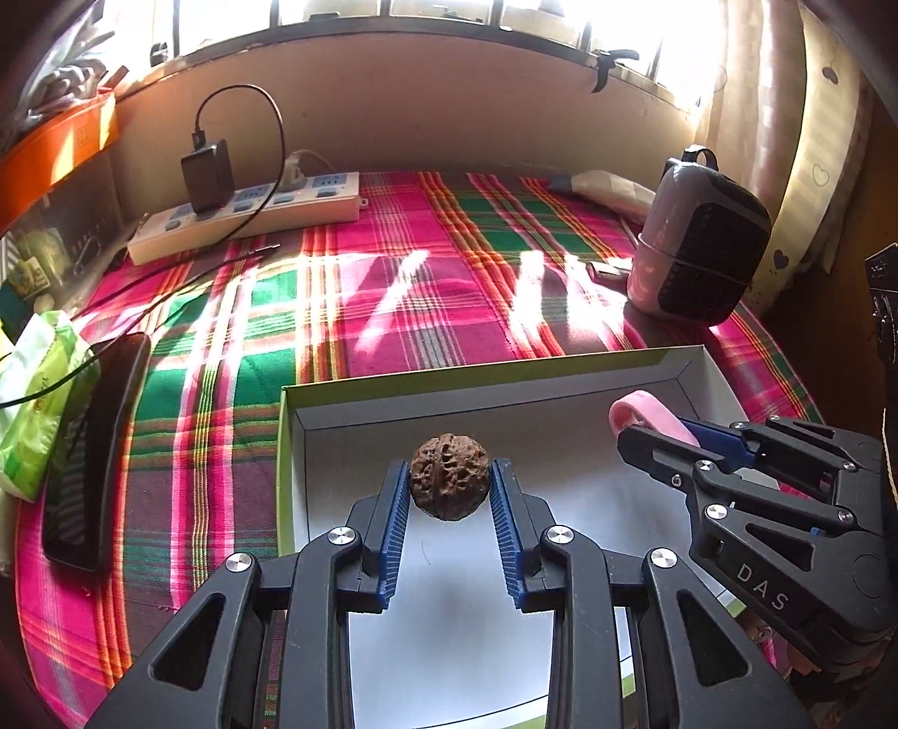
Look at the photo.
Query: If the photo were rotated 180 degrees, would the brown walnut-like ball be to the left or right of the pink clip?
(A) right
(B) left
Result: (A)
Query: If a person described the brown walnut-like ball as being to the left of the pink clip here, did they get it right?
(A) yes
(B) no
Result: (A)
